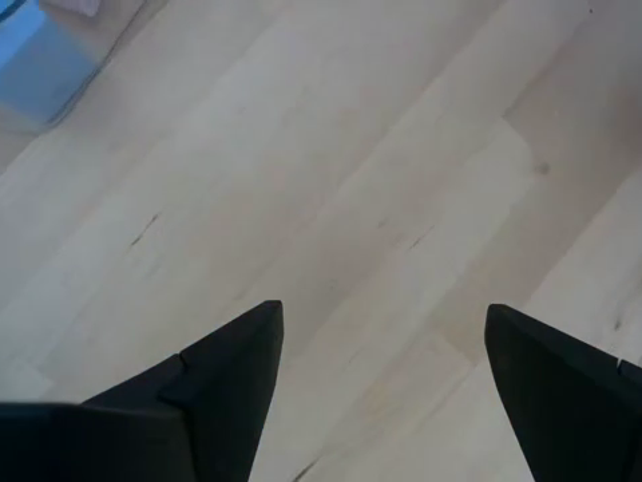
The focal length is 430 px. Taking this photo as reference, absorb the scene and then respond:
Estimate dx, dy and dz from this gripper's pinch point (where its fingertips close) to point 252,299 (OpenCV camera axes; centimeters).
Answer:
(-5.6, 1.4, 14.8)

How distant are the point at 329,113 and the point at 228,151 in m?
0.064

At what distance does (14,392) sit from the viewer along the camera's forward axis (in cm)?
24.3

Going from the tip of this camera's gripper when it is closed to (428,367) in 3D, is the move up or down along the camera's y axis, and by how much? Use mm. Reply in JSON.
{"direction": "down", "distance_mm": 60}

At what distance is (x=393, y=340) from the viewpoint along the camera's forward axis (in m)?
0.268

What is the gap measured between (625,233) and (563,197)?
5.4cm

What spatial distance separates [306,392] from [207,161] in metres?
0.149

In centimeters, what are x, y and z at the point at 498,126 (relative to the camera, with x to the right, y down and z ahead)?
(11.4, -7.3, 27.2)

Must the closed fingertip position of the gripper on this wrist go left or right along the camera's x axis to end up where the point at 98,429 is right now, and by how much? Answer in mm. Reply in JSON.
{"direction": "left", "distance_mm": 37}

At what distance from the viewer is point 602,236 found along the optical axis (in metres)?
0.283

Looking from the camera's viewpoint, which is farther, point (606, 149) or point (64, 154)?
point (606, 149)

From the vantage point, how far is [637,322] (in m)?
0.288

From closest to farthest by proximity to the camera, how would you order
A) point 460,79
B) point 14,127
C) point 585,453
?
point 585,453, point 14,127, point 460,79

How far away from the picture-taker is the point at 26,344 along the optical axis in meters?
0.243

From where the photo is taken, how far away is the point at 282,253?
25.8 centimetres

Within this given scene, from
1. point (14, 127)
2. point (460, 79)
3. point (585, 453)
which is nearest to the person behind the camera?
point (585, 453)

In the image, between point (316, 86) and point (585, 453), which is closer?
point (585, 453)

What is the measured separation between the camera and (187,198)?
25.1cm

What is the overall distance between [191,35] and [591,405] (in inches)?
10.22

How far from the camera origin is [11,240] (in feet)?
0.791

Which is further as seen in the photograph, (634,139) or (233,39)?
(634,139)

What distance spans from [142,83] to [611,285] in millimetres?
324

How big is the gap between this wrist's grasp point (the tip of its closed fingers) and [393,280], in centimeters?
16.1

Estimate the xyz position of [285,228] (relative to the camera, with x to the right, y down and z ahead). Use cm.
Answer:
(-2.1, -0.7, 25.8)

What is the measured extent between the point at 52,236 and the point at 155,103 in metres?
0.092

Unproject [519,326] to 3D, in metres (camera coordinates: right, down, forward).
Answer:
(0.041, 0.018, 0.087)

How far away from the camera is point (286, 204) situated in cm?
25.8
